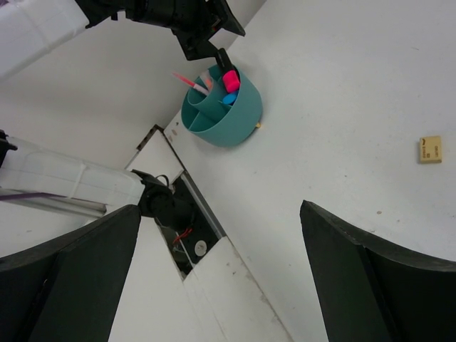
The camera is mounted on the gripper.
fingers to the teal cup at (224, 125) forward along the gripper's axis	298 millimeters
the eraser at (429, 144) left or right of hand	right
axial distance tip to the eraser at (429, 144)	172 millimeters
